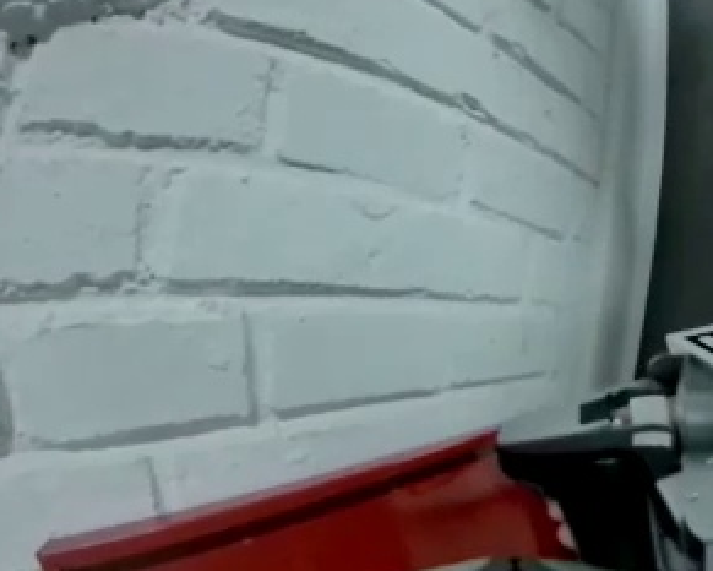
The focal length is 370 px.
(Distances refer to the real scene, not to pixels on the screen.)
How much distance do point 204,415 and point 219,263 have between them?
0.072 metres

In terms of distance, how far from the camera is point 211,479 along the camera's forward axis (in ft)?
0.585

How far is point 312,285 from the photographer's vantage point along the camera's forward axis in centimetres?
20.2

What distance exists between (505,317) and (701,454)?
0.571 ft

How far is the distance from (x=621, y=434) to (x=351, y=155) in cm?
20.9

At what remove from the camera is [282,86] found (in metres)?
0.190

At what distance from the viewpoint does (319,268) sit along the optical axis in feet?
0.667

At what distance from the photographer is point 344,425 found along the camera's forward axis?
211 millimetres

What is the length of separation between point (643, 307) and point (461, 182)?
0.852ft

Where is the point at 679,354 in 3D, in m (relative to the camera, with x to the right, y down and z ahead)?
(0.173, 0.029, 0.148)

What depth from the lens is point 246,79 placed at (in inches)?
7.17

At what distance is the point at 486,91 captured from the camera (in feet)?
0.803

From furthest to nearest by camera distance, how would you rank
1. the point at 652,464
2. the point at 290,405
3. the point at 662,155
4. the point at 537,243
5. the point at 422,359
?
the point at 662,155 > the point at 537,243 > the point at 422,359 > the point at 290,405 > the point at 652,464

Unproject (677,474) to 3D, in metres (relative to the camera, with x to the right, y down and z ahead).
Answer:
(0.145, 0.083, 0.110)

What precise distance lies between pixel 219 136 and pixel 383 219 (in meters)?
0.093

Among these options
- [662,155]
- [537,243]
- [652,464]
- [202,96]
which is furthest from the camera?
[662,155]

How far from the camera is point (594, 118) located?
299 millimetres

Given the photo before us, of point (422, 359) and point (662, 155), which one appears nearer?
point (422, 359)

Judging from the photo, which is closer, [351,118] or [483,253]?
[351,118]

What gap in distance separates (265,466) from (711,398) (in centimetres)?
23.3

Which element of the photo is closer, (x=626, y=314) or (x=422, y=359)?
(x=422, y=359)

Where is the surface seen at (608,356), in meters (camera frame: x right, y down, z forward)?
(0.257, 0.065, 0.316)

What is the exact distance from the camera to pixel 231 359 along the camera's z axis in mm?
185
